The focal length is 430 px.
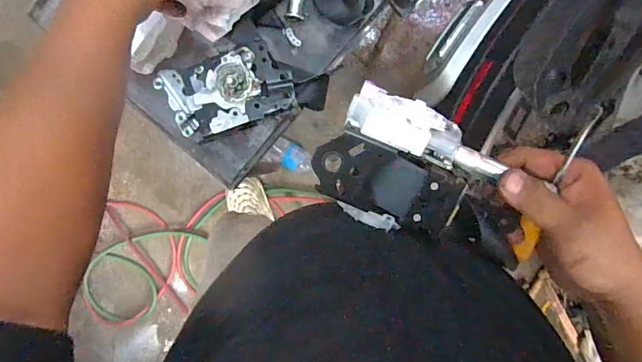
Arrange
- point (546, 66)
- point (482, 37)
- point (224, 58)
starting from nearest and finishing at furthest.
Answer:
point (224, 58), point (546, 66), point (482, 37)

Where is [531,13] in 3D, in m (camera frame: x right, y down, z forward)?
(0.445, -0.357, 0.914)

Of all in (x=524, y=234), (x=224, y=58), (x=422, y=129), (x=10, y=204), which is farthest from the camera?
(x=224, y=58)

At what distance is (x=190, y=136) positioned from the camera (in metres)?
0.517

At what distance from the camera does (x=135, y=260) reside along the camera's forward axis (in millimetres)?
1389

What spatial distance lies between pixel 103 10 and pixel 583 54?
0.932m

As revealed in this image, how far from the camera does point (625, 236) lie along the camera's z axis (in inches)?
13.25

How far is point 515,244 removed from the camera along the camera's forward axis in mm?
388

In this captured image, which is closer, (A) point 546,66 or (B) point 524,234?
(B) point 524,234

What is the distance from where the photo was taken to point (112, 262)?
138.7 cm

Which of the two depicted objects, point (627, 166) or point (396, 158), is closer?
point (396, 158)

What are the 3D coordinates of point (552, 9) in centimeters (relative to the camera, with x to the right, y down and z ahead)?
(48.3, -36.1, 90.4)

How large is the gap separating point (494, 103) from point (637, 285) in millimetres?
684

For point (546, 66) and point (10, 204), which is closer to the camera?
point (10, 204)

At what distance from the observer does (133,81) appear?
1.656ft

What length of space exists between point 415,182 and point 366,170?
0.041 meters

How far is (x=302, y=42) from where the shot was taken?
51.6cm

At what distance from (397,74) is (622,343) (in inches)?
43.77

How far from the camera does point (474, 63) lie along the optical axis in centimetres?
101.5

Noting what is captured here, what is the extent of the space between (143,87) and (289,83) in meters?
0.191

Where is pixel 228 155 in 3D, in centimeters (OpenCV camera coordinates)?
(-11.6, -3.2, 53.3)

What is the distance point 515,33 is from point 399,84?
0.471 metres

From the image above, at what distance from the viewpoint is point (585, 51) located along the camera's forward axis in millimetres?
895
